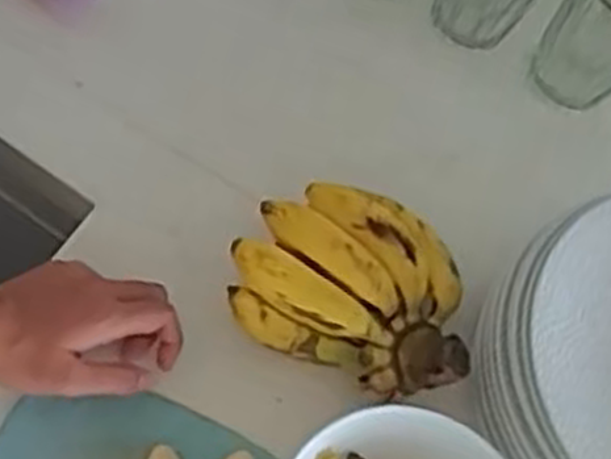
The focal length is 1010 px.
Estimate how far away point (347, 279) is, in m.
0.564
